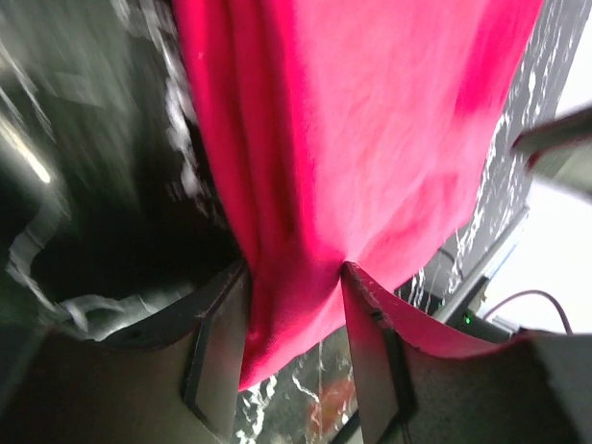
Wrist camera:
Answer this for the image: pixel (x=441, y=228) closer to the camera than pixel (x=150, y=68)?
A: No
B: Yes
A: No
Can you measure pixel (x=150, y=68) to pixel (x=441, y=228)?
A: 685 mm
B: 382 mm
C: 119 mm
D: 213 mm
D: 213 mm
Looking at this photo, what's the depth of pixel (x=446, y=252)?
A: 245 mm
B: 161 mm
C: 562 mm
D: 371 mm
D: 371 mm
